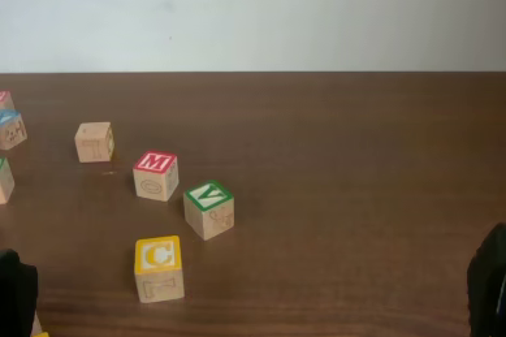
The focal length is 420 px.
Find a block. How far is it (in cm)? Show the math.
Location: (160, 285)
Opposite edges: (155, 239), (161, 300)
Apparent size = √((161 - 155)² + (300 - 239)²) = 61 px
Actual size ≈ 4.0 cm
Distance from the camera = focal length × actual size / apparent size = 420 × 4.0 / 61 = 27.5 cm
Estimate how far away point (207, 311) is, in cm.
28.0
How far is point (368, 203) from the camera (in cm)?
37.3
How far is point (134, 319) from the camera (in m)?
0.275
